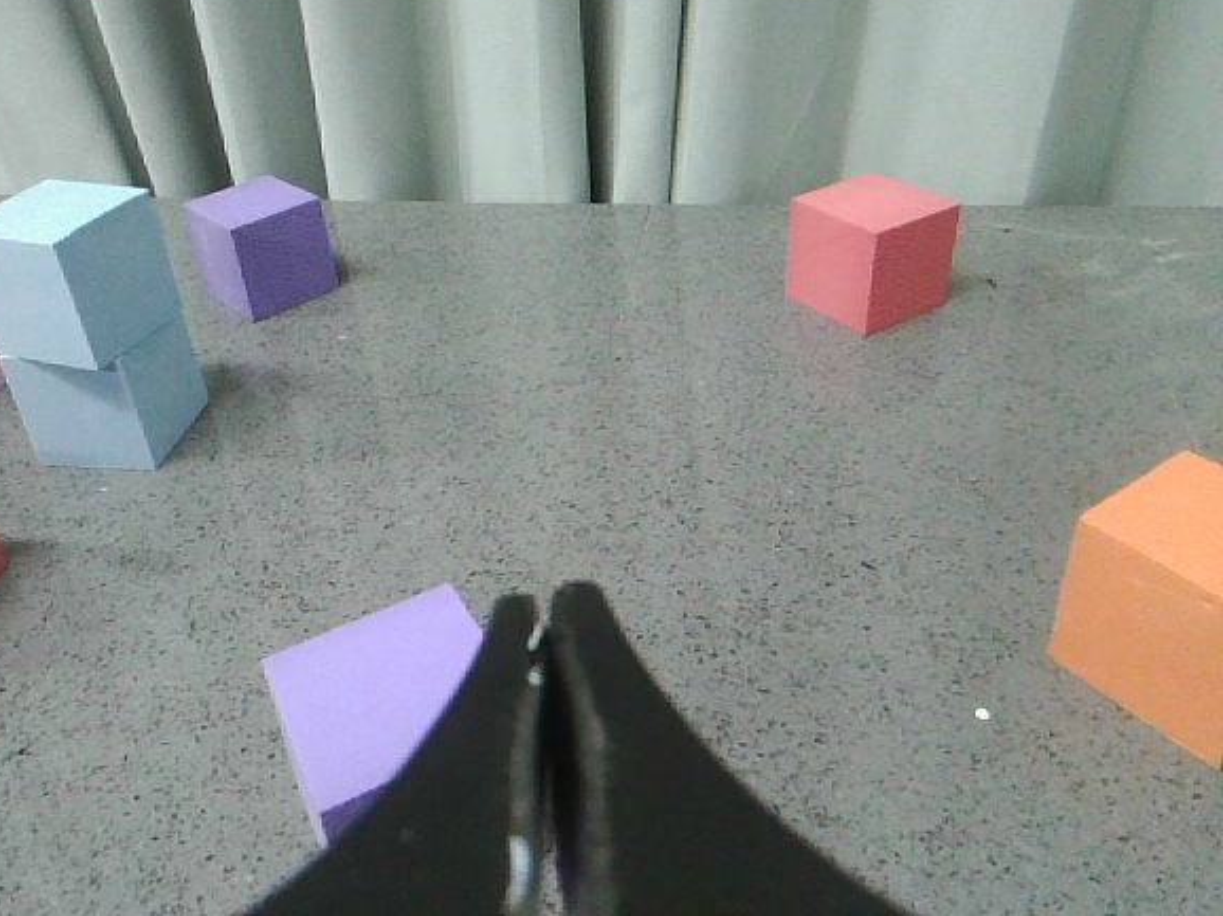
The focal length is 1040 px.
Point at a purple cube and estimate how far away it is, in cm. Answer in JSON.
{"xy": [257, 233], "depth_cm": 59.6}
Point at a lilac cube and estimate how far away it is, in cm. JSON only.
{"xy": [364, 688], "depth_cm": 29.4}
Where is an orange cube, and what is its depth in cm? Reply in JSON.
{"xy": [1141, 608], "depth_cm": 32.4}
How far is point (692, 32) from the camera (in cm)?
66.8
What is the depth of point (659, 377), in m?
0.534
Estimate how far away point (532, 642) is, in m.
0.099
